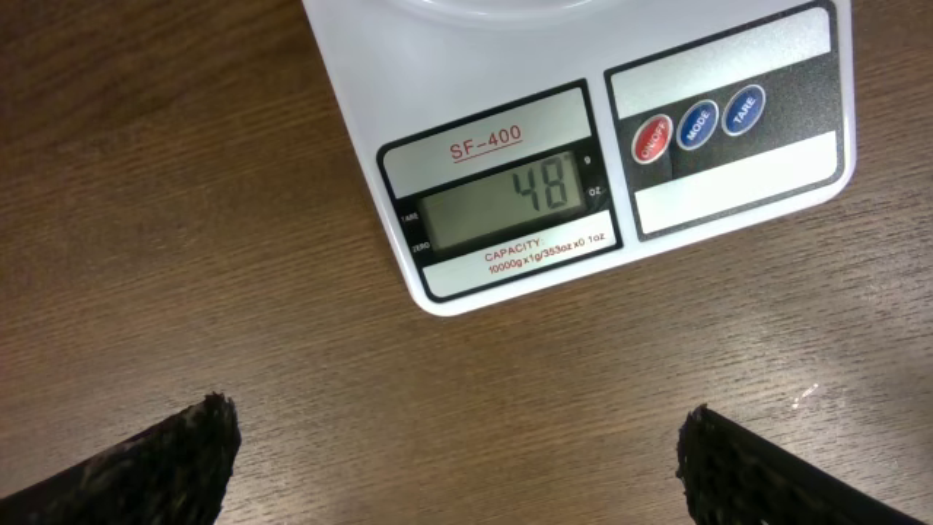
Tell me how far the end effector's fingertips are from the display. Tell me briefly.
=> 3.3 in, roughly.
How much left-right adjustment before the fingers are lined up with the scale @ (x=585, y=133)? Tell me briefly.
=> 1.5 in right.
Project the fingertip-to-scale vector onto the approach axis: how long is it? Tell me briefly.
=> 3.2 in more.
